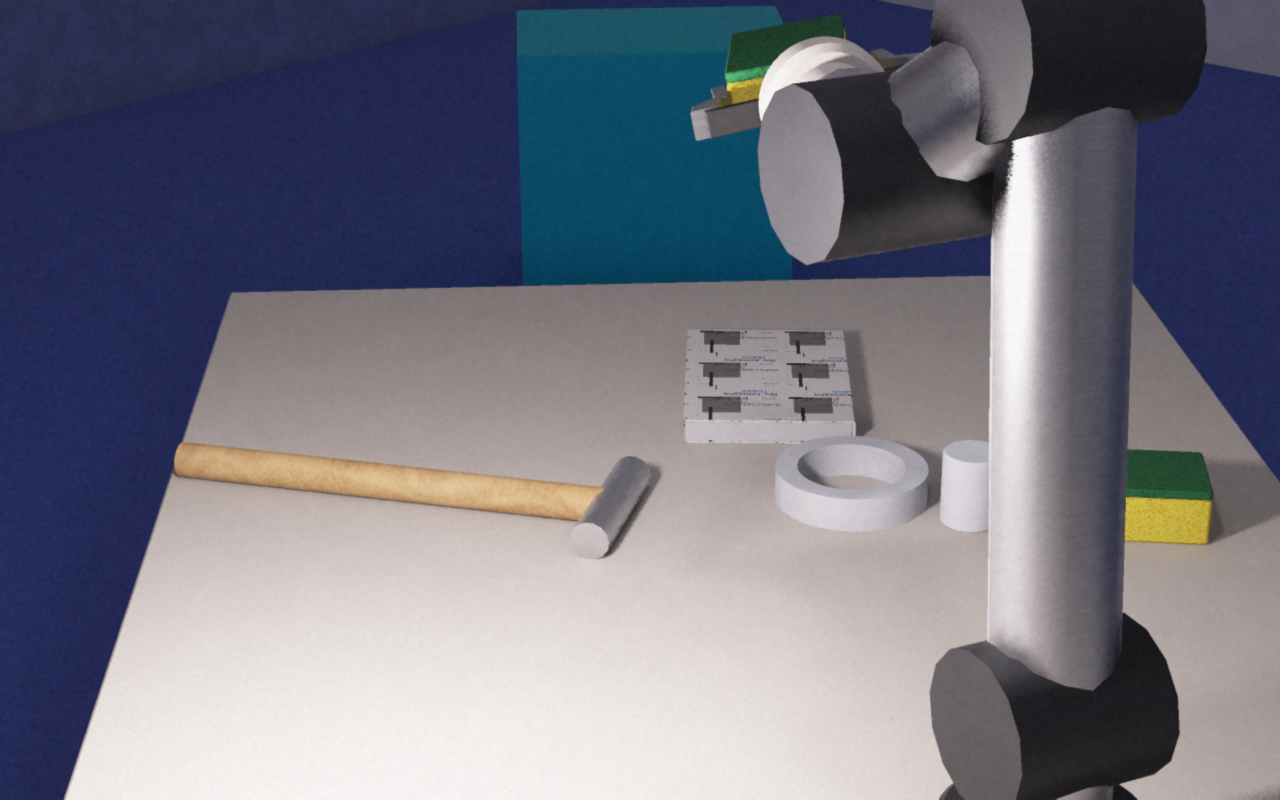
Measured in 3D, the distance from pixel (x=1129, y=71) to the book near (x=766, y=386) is 0.75 meters.
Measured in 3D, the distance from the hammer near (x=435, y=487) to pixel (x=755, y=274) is 2.11 meters.
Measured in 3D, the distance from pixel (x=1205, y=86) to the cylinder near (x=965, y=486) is 3.56 meters.
